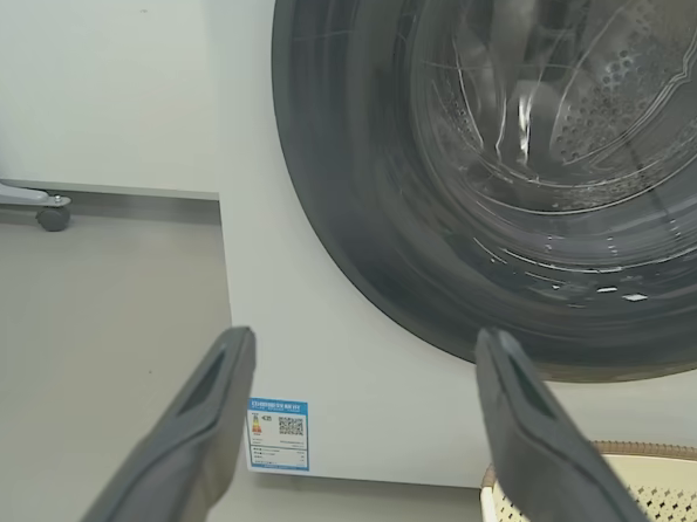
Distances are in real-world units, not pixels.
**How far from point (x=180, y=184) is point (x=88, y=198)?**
22.0cm

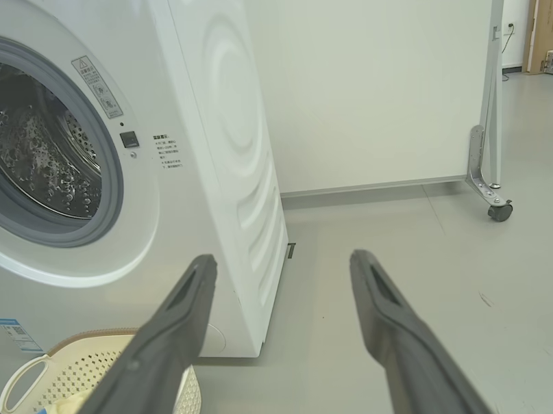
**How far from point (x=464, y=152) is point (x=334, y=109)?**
43.1cm

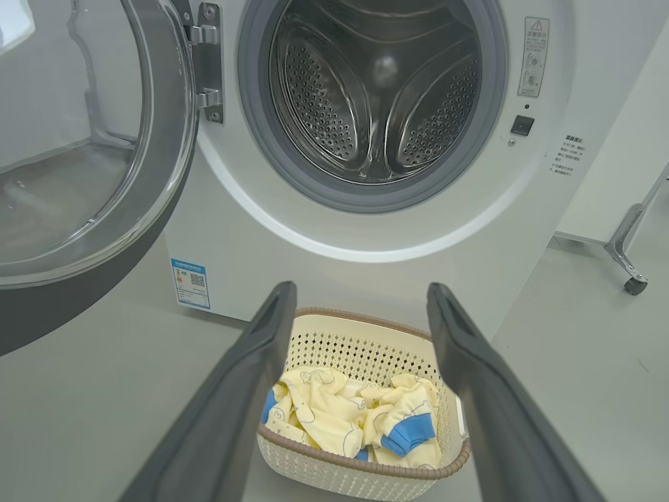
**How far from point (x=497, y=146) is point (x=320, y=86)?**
25.7cm

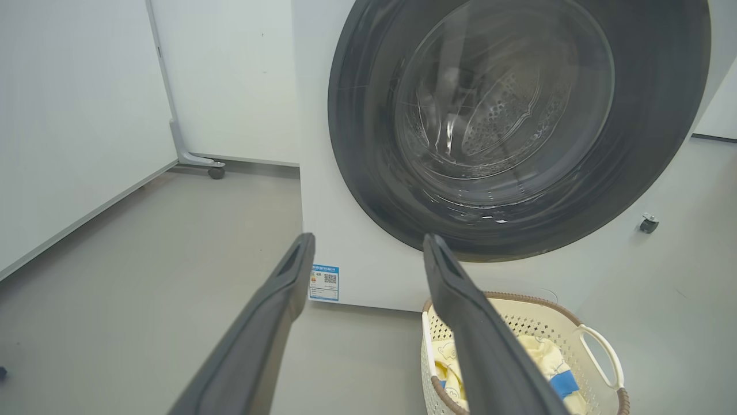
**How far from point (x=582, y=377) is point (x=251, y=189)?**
109.1cm

